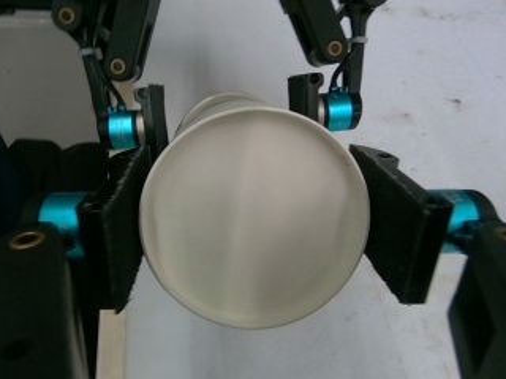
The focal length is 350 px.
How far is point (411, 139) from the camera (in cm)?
25.5
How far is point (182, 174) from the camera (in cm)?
8.3
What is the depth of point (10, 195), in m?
0.293
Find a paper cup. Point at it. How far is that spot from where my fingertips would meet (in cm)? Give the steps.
Where the fingertips would meet: pixel (248, 209), depth ≈ 11.2 cm
Paper cup: pixel (255, 217), depth ≈ 8.4 cm
Ahead = object depth − fingertip depth = 8.4 − 11.2 = -2.8 cm
Right of the fingertips ≈ 0.0 cm
Down from the fingertips ≈ 0.0 cm
Distance = √(ahead² + right² + down²) = √((-2.8)² + 0.0² + 0.0²) = 2.8 cm
